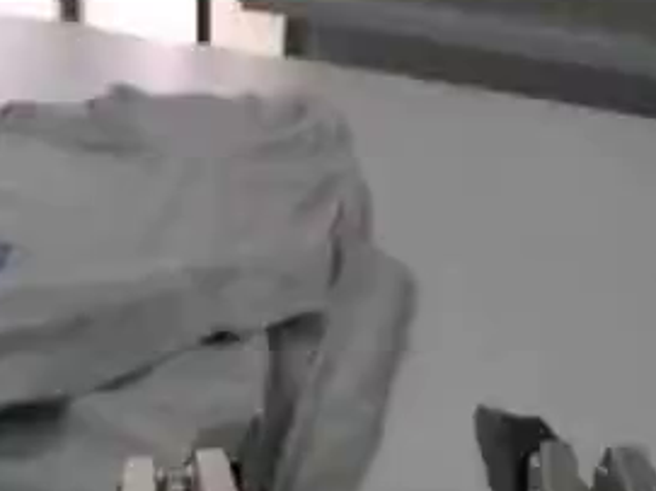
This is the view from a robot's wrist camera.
Say the depth of the surface at column 320, row 175.
A. 96 cm B. 304 cm C. 54 cm D. 170 cm
C
distance camera the surface at column 298, row 327
A. 27 cm B. 39 cm
B
Estimate, in the real 3D scene, the distance from the surface at column 298, row 327 to the surface at column 214, row 347.
A. 4 cm B. 7 cm
A
